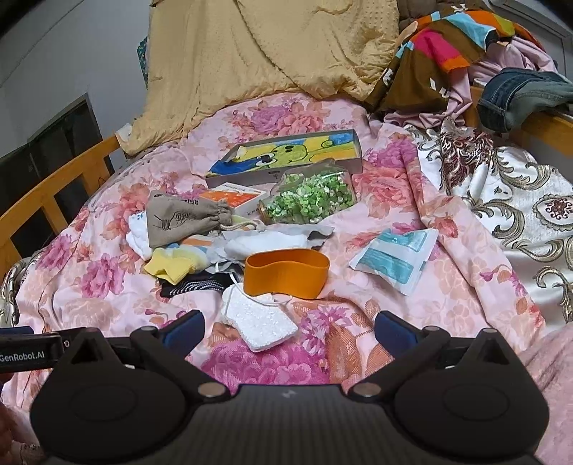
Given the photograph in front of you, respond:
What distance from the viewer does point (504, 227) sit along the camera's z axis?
273 mm

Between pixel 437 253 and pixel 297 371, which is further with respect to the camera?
pixel 437 253

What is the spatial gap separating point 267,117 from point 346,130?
0.928ft

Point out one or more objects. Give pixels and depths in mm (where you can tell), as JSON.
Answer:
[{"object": "blue-and-white packet", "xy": [394, 261], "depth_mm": 274}, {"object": "orange band", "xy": [287, 274]}, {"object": "yellow cloth", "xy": [176, 267], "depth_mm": 328}, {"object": "grey pouch", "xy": [186, 222], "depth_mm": 403}]

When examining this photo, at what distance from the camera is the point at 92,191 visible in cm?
67.3

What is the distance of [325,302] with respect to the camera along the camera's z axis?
294 mm

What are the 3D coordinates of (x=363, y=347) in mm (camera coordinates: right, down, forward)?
(71, 97, 239)

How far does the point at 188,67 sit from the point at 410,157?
1.085m

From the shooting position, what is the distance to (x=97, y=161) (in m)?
0.686

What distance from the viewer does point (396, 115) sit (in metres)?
0.612

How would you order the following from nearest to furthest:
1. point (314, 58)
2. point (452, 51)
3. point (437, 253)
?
1. point (437, 253)
2. point (452, 51)
3. point (314, 58)

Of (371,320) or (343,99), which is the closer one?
(371,320)

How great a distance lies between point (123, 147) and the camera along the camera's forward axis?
78.3cm

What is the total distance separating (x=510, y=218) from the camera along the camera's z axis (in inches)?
10.57

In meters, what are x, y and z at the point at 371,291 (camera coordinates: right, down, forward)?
(0.091, 0.049, 0.287)

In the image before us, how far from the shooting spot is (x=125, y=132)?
80.4cm

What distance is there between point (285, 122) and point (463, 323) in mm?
774

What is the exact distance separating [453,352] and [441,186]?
42.7 cm
